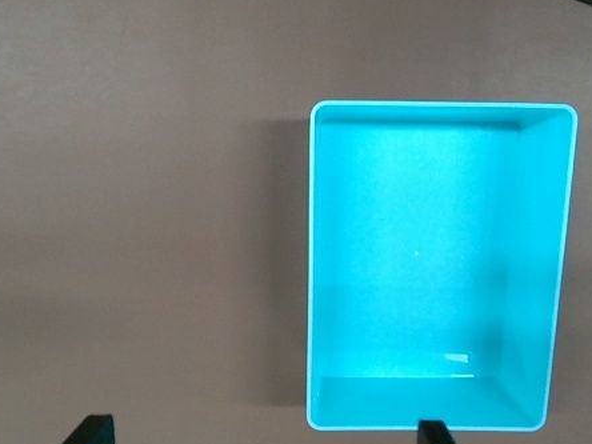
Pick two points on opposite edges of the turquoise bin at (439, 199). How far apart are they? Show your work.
Physical size ≈ 25.8 cm
Edges: (310, 265), (562, 268)
Size in pixels = √((562 - 310)² + (268 - 265)²) = 252 px
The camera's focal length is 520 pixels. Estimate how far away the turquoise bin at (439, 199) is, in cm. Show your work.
Depth = focal length · physical size / size in pixels = 520 · 25.8 / 252 = 53.2 cm
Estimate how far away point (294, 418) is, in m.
0.62
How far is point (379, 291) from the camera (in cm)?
59.2
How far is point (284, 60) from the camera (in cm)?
54.6
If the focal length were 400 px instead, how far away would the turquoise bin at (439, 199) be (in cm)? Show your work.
Depth = focal length · physical size / size in pixels = 400 · 25.8 / 252 = 41.0 cm
